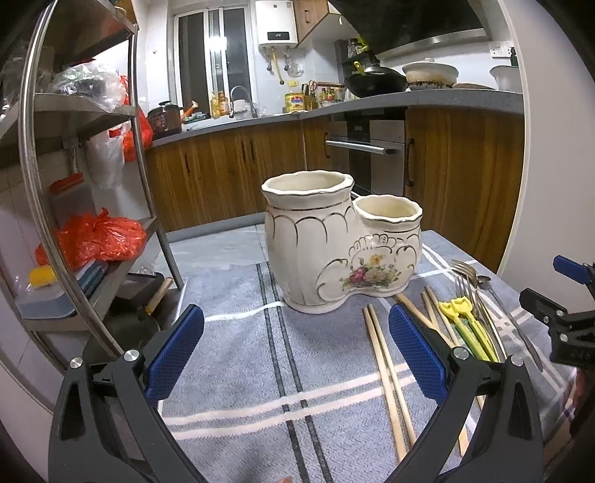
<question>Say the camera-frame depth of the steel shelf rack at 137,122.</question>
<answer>About 57.9 cm</answer>
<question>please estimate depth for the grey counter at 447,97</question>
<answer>About 35.2 cm</answer>
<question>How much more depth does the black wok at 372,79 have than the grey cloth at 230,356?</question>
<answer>About 66.1 cm</answer>
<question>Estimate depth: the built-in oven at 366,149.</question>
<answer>About 73.3 cm</answer>
